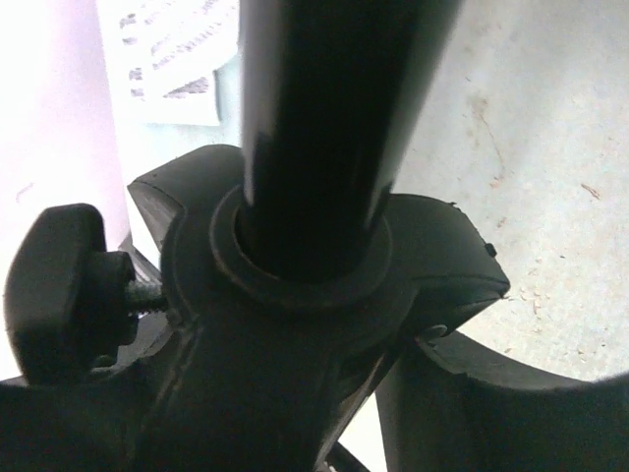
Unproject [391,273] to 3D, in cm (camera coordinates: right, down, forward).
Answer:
(1.5, 0.7, 8.4)

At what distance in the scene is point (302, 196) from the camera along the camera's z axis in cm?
6.4

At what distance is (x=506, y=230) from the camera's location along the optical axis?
18.4 centimetres

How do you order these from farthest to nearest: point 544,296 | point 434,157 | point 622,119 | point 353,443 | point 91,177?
point 91,177, point 353,443, point 434,157, point 544,296, point 622,119

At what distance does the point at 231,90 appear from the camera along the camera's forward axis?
312mm

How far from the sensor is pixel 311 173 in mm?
61

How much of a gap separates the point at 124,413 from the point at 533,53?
17.2 cm

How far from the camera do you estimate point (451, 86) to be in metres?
0.184

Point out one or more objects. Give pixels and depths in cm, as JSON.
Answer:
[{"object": "collar", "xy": [310, 285], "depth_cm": 7.5}]

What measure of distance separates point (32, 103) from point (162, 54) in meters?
0.278

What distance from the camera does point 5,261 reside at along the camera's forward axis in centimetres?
58.1

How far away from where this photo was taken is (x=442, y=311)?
0.314ft

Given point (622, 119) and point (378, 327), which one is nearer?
point (378, 327)

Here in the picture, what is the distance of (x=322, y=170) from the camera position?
0.061 meters

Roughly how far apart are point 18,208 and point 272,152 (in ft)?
2.133

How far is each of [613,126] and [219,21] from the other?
25.3 cm

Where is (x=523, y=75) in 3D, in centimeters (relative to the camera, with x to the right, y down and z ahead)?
(7.9, -6.1, 16.2)

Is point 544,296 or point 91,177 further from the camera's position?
point 91,177
